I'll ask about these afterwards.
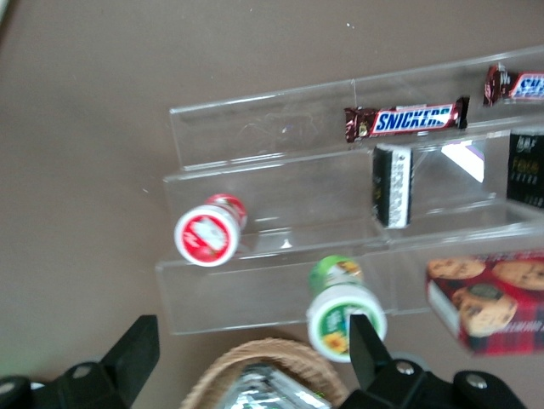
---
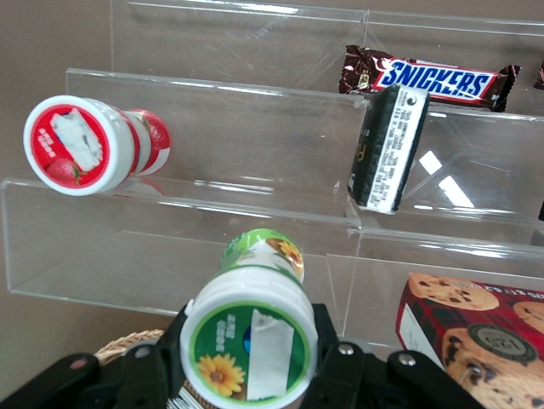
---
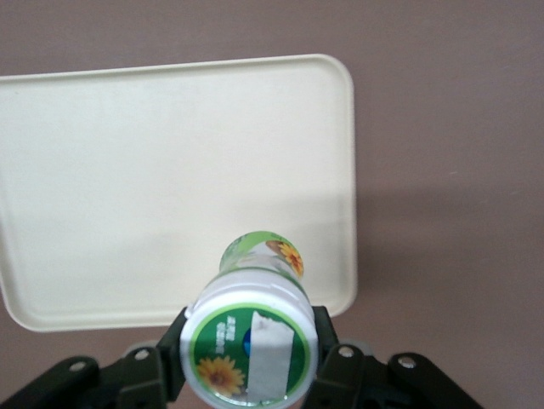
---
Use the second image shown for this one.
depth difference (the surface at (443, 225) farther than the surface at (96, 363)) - 20.2 centimeters
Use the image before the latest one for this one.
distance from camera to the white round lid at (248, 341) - 12.0 centimeters
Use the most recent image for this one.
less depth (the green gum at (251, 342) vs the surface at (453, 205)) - The green gum at (251, 342)
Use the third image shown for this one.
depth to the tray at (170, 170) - 33.6 centimeters
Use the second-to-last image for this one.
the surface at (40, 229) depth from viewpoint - 21.6 centimeters
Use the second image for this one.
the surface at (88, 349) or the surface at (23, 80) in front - The surface at (23, 80)
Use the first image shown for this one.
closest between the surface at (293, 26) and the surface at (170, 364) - The surface at (293, 26)
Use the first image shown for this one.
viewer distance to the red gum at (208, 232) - 29.4 centimeters
